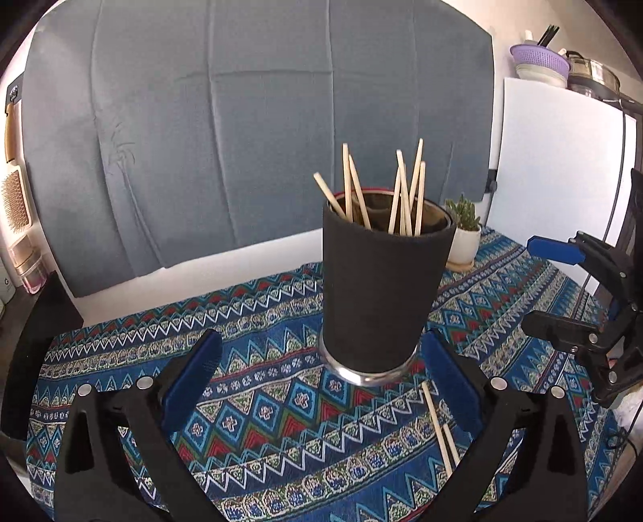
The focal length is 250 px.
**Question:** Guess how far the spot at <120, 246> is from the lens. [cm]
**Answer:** 32.7

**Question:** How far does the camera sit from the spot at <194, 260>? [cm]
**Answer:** 40.9

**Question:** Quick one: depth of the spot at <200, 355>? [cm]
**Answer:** 8.6

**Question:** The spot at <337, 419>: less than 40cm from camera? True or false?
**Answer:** true

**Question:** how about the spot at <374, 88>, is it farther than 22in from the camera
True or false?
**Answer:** false

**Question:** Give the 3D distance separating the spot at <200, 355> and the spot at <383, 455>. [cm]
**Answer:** 17.8

